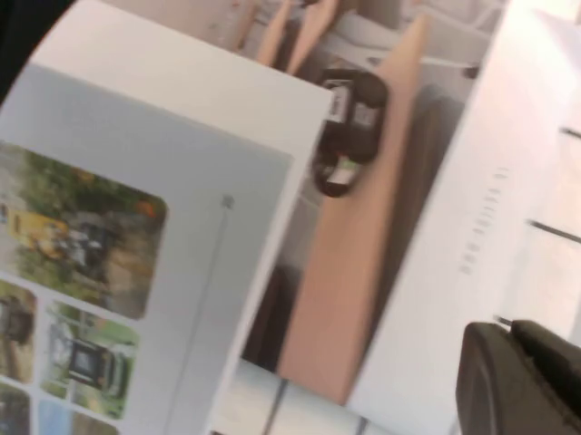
(1) What's the as-the-crow-flies distance from the surface at x=523, y=327 to the surface at x=407, y=264? I need it in cm. No need to be exact.
Solution: 15cm
(2) Give me the depth of the surface at x=523, y=327. I need it in cm. No need to be exact.
Solution: 11cm
(3) Find the depth of the surface at x=473, y=204. I need it in cm. No need to be exact.
Solution: 26cm
